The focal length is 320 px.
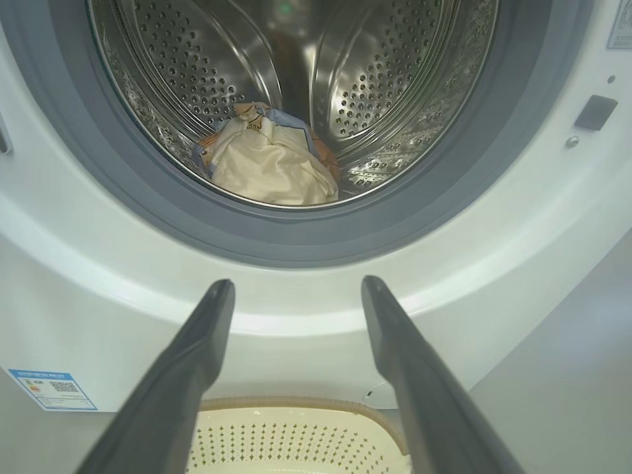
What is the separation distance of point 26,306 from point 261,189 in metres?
0.232

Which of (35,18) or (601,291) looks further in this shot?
(601,291)

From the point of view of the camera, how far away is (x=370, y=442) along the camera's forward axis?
0.364 meters

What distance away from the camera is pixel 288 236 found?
279 millimetres

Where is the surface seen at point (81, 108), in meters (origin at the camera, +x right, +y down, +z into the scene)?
(-0.135, -0.074, 0.174)

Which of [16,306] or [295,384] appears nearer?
[16,306]

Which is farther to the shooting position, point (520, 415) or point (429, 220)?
point (520, 415)

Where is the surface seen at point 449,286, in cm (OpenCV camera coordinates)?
(12.4, 4.7, 30.3)

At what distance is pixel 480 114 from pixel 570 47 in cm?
6.2

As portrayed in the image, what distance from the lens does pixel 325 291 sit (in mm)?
303

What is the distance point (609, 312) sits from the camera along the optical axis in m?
0.745

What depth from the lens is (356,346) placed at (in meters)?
0.342

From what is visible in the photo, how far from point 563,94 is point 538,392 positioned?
1.803 ft

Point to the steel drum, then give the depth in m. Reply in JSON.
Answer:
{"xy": [399, 79], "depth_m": 0.489}

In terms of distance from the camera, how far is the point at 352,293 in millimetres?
309

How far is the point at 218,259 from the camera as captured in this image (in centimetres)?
26.2

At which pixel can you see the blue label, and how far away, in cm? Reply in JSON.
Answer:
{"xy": [53, 388], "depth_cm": 34.8}

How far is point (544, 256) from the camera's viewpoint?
275 millimetres

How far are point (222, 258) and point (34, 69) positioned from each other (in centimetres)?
16.7
